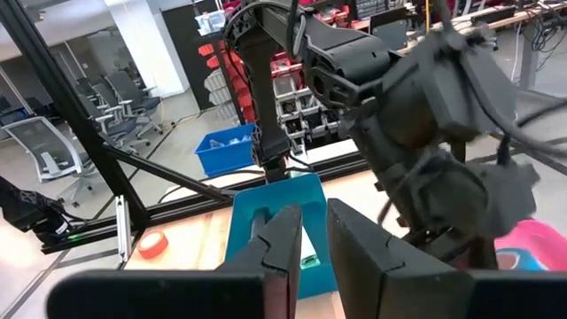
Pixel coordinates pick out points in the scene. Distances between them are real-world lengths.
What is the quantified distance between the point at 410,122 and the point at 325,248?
34.4 cm

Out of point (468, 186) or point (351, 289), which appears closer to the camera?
point (351, 289)

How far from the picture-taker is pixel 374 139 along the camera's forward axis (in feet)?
0.841

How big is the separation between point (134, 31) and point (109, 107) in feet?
4.663

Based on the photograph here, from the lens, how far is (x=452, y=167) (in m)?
0.228

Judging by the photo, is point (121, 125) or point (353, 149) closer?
point (353, 149)

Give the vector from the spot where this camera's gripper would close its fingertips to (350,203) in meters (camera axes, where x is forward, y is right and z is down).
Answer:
(0.487, 0.127, 0.069)

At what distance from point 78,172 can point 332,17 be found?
3.017 meters

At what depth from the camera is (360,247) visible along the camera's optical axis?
0.069 metres

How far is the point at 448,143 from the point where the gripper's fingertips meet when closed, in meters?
0.158

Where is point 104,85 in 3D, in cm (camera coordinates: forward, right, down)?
(440.9, -281.1, -118.0)

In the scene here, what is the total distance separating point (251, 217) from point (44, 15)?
5531 mm

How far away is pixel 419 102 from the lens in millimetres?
204

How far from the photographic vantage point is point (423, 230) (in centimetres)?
25.6

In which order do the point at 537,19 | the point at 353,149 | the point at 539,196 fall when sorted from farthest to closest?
1. the point at 537,19
2. the point at 539,196
3. the point at 353,149

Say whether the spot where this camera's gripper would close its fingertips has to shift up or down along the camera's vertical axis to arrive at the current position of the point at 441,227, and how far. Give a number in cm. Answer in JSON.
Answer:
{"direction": "down", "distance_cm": 3.7}

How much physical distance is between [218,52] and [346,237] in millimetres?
2696

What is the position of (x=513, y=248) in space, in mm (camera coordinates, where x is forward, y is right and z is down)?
(355, 287, 109)

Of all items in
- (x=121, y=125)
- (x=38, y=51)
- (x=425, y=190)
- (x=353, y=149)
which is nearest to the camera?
(x=425, y=190)

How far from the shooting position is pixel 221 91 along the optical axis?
2.759 meters

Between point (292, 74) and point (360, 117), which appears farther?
point (292, 74)

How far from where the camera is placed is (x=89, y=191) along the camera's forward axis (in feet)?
11.068

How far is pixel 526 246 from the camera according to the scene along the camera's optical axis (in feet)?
1.223

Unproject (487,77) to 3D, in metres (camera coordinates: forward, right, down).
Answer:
(0.191, 0.137, -0.057)

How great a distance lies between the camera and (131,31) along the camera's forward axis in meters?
4.689

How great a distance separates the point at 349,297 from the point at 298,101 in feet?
7.496

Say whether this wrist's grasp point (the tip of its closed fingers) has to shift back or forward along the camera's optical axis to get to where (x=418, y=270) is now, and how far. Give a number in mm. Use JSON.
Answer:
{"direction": "back", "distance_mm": 53}
